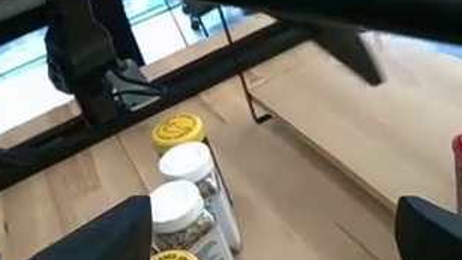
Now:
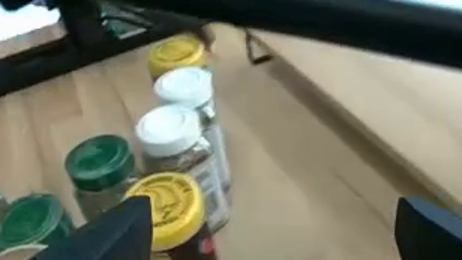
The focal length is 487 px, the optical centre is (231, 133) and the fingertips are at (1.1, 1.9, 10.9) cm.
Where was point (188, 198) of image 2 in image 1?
out of view
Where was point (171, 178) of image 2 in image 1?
[175, 255]
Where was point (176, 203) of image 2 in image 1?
out of view
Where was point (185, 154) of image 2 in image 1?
[190, 227]
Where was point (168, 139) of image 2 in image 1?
[173, 215]
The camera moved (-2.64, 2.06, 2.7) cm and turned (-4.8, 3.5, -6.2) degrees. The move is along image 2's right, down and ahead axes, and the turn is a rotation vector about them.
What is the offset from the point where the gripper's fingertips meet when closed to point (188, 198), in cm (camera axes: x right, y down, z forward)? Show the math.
Same point in image 1: out of view, so can't triangulate
Depth: about 27.2 cm
Right of the camera = (x - centre x) * depth / focal length = (188 - 231) * 27.2 / 487 = -2.4 cm
Down from the camera = (y - centre y) * depth / focal length = (198 - 133) * 27.2 / 487 = 3.6 cm
Offset = (right, down, depth) - fingertips = (-2.4, 3.6, 27.2) - (1.1, 1.9, 10.9) = (-3.5, 1.7, 16.3) cm
Between the fingers? no
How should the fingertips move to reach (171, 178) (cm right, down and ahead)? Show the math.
Same point in image 1: (175, 255)
Lens distortion: small
Corrected for the turn = (175, 255) rotated by (4.8, -3.5, 6.2) degrees = (135, 205)
Parallax in x = 135 - 171 = -36 px
Pixels from centre = 135 - 231 = -96 px
Depth = (focal length * move right - pixels from centre * move ahead) / parallax = (487 * (-2.64) - (-96) * 2.7) / (-36) = (-1285.68 - (-259.2)) / (-36) = -1026.48 / (-36) = 28.5 cm
Right of the camera = (x - centre x) * depth / focal length = (171 - 231) * 28.5 / 487 = -3.5 cm
Down from the camera = (y - centre y) * depth / focal length = (178 - 133) * 28.5 / 487 = 2.6 cm
Offset = (right, down, depth) - fingertips = (-3.5, 2.6, 28.5) - (1.1, 1.9, 10.9) = (-4.6, 0.7, 17.6) cm
Between the fingers? no
